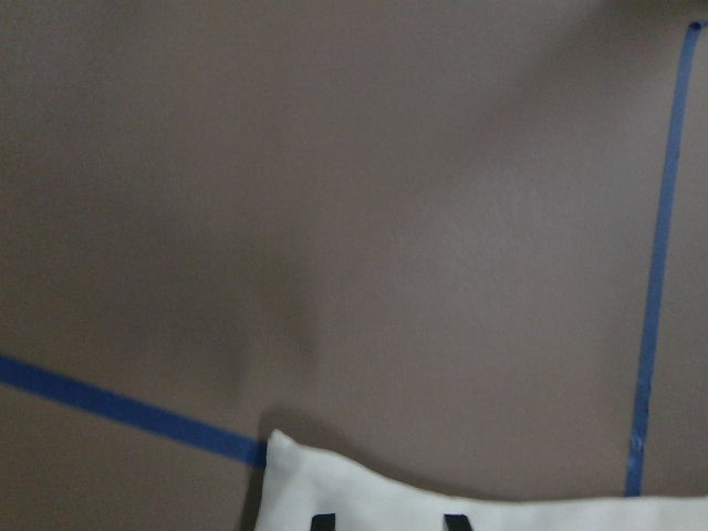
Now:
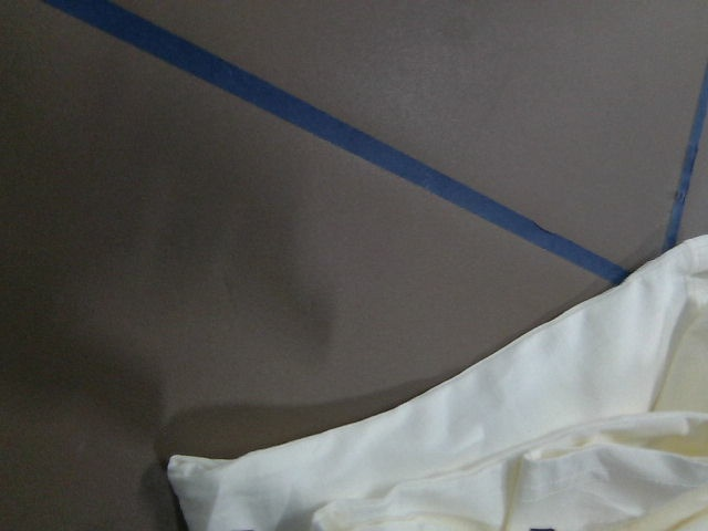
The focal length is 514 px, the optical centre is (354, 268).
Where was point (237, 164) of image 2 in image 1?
[98, 437]
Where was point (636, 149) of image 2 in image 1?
[542, 372]
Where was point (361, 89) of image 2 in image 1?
[223, 355]
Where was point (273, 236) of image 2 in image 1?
[128, 500]
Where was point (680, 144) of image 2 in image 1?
[601, 359]
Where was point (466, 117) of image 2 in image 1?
[334, 366]
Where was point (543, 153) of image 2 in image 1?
[425, 390]
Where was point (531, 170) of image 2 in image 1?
[412, 409]
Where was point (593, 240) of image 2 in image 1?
[496, 474]
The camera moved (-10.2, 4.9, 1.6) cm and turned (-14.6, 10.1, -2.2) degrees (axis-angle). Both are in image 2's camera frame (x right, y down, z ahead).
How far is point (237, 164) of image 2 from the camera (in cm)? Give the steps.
Same point in image 1: (98, 437)
Lens distortion: small
Without the rotation = (98, 437) rotated by (14.6, -10.1, 2.2) degrees = (-15, 299)
Shift in x = -15 - 237 = -252 px
Pixels from centre = -15 - 354 = -369 px
Depth = (focal length · move right - pixels from centre · move ahead) / shift = (514 · (-10.2) - (-369) · 1.6) / (-252) = (-5242.8 - (-590.4)) / (-252) = -4652.4 / (-252) = 18.5 cm
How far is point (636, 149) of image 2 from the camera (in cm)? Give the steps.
Same point in image 1: (542, 372)
Lens distortion: small
Without the rotation = (542, 372) rotated by (14.6, -10.1, 2.2) degrees = (440, 243)
Shift in x = 440 - 636 = -196 px
Pixels from centre = 440 - 354 = 86 px
Depth = (focal length · move right - pixels from centre · move ahead) / shift = (514 · (-10.2) - 86 · 1.6) / (-196) = (-5242.8 - 137.6) / (-196) = -5380.4 / (-196) = 27.5 cm
